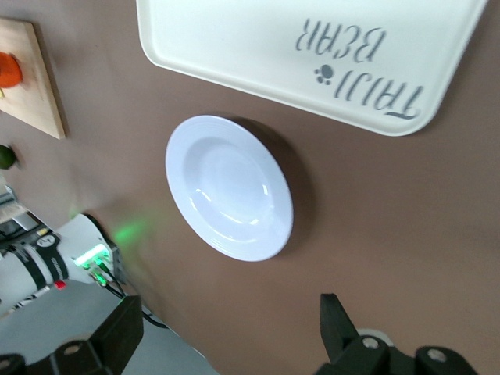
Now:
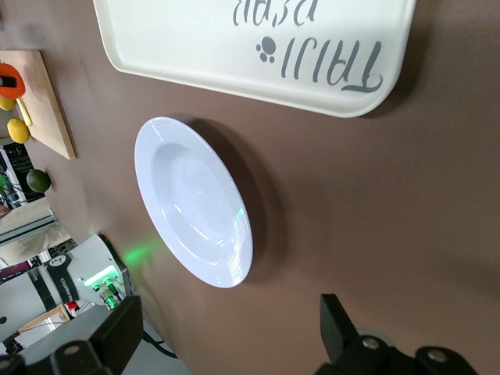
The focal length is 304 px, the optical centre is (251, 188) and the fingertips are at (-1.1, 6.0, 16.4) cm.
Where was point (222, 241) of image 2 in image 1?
[250, 223]
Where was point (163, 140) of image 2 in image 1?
[207, 134]
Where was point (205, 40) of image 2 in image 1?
[262, 55]
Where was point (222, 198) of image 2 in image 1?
[261, 186]
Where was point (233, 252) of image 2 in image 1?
[265, 232]
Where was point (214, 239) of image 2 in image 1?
[242, 220]
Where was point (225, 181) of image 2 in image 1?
[274, 175]
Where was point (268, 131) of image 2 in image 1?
[313, 137]
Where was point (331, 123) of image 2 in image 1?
[373, 137]
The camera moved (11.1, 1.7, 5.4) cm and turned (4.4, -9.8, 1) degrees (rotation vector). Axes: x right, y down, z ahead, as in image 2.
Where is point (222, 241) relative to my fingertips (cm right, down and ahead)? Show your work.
In image 1: (250, 223)
Lens distortion: small
With the camera's turn undone = (250, 223) rotated by (-4.4, 9.8, -1) degrees = (304, 247)
Shift in x = 304 - 222 = 82 px
Pixels from centre = 304 - 251 = 53 px
Depth = (focal length * move right - pixels from centre * move ahead) / shift = (304 * 11.1 - 53 * 5.4) / 82 = (3374.4 - 286.2) / 82 = 3088.2 / 82 = 37.7 cm
Right of the camera = (x - centre x) * depth / focal length = (222 - 251) * 37.7 / 304 = -3.6 cm
Down from the camera = (y - centre y) * depth / focal length = (241 - 188) * 37.7 / 304 = 6.6 cm
Offset = (right, down, depth) - fingertips = (-3.6, 6.6, 37.7) - (-1.1, 6.0, 16.4) = (-2.5, 0.6, 21.3) cm
Would the fingertips close on that exact spot? no
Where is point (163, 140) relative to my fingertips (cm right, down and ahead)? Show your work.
In image 1: (207, 134)
Lens distortion: small
With the camera's turn undone = (207, 134) rotated by (-4.4, 9.8, -1) degrees = (259, 159)
Shift in x = 259 - 163 = 96 px
Pixels from centre = 259 - 251 = 8 px
Depth = (focal length * move right - pixels from centre * move ahead) / shift = (304 * 11.1 - 8 * 5.4) / 96 = (3374.4 - 43.2) / 96 = 3331.2 / 96 = 34.7 cm
Right of the camera = (x - centre x) * depth / focal length = (163 - 251) * 34.7 / 304 = -10.0 cm
Down from the camera = (y - centre y) * depth / focal length = (140 - 188) * 34.7 / 304 = -5.5 cm
Offset = (right, down, depth) - fingertips = (-10.0, -5.5, 34.7) - (-1.1, 6.0, 16.4) = (-8.9, -11.5, 18.3) cm
Would the fingertips close on that exact spot? no
